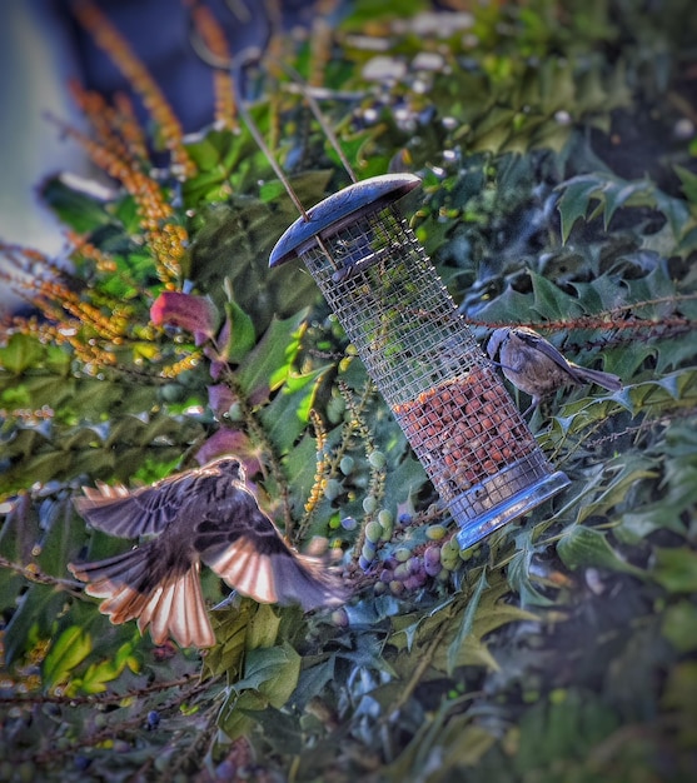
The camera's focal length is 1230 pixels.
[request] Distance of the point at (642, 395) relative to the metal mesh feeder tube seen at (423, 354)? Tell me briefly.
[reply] Just about 164mm.
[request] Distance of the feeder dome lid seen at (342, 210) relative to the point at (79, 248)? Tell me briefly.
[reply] Just about 202mm.
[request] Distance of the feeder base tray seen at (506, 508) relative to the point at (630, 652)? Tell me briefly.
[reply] Just about 136mm.
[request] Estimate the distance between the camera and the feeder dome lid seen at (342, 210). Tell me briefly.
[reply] About 794mm.
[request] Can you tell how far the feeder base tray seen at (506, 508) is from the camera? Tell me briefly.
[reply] Estimated at 791mm.
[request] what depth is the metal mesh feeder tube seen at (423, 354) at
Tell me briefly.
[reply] Roughly 870mm from the viewpoint.
